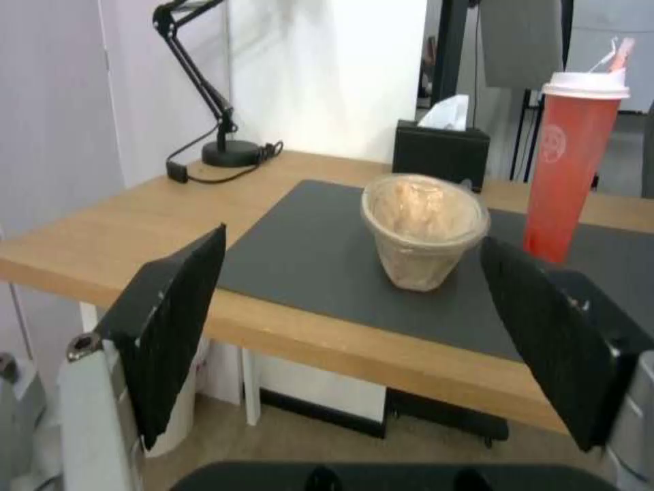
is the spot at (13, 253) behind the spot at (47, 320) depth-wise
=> No
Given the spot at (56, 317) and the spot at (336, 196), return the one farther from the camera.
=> The spot at (56, 317)
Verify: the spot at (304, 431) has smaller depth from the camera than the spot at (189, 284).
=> No
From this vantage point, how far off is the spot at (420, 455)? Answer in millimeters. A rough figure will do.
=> 1163 mm
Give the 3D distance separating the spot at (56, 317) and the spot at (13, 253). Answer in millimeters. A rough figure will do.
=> 610 mm
